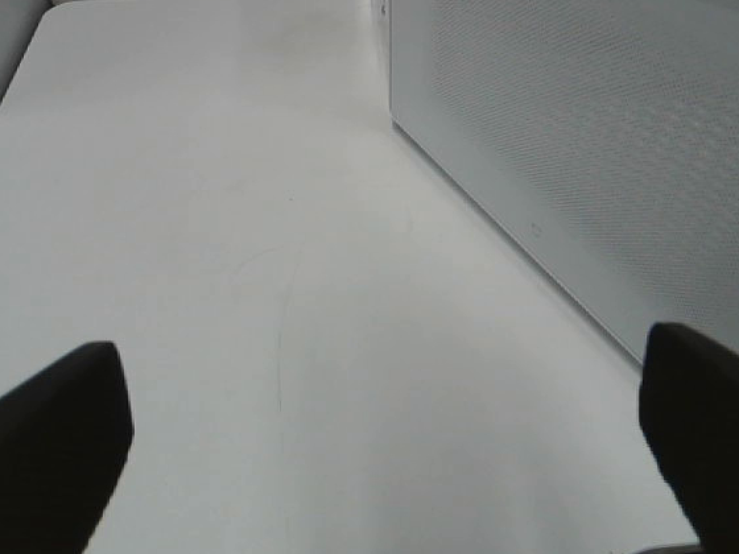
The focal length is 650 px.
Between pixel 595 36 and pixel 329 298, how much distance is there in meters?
0.228

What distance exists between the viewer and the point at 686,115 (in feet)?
0.931

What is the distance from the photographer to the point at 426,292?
43.6 centimetres

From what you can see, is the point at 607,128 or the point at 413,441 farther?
the point at 413,441

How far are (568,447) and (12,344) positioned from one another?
344 mm

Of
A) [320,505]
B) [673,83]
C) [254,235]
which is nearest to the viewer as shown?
[673,83]

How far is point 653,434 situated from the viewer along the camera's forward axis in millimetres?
119

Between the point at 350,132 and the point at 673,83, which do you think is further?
the point at 350,132

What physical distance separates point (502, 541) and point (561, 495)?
0.041 metres

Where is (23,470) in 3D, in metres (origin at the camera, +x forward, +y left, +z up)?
(0.092, 0.047, -0.026)

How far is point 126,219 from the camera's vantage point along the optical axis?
48.6cm

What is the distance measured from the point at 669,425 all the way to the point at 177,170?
0.464m

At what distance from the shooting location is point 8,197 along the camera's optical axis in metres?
0.505

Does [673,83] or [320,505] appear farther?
[320,505]

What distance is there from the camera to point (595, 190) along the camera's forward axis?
0.359m

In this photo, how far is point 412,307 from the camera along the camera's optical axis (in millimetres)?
429

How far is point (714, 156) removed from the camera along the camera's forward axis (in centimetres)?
28.1

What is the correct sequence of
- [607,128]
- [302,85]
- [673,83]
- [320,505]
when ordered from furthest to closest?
1. [302,85]
2. [320,505]
3. [607,128]
4. [673,83]

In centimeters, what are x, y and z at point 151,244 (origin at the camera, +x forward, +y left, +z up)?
(47.0, 15.6, 2.3)

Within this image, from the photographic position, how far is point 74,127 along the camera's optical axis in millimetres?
553

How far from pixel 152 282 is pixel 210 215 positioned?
0.067 metres

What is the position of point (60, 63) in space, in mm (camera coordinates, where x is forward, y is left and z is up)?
(609, 288, 199)

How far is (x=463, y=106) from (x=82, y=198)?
29.5 centimetres
